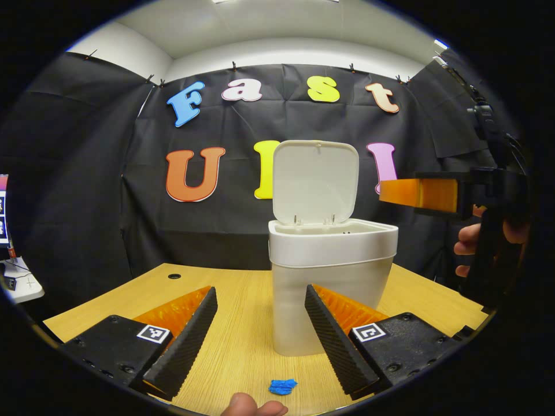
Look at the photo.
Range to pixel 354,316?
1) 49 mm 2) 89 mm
2) 89 mm
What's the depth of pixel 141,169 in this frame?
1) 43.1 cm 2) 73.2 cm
2) 73.2 cm
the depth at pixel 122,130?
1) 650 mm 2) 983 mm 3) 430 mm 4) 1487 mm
1) 650 mm
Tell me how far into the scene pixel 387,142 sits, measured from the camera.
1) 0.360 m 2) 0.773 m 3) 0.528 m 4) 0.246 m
2) 0.773 m
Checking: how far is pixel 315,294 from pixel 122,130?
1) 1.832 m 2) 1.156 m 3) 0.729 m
2) 1.156 m
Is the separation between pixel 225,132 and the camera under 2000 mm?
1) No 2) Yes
2) Yes
